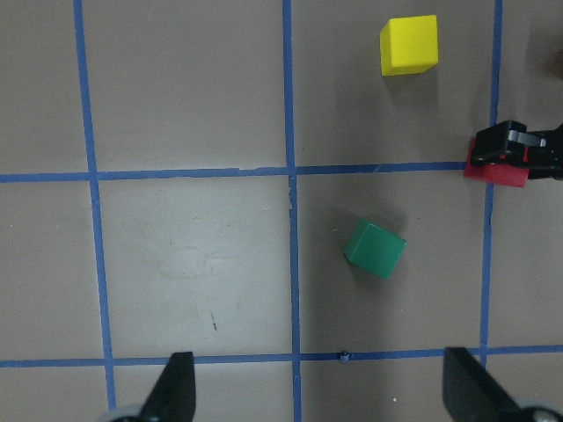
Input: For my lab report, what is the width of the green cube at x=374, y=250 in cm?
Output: 5.8
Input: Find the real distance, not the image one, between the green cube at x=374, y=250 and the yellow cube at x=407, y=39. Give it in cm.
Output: 22.6
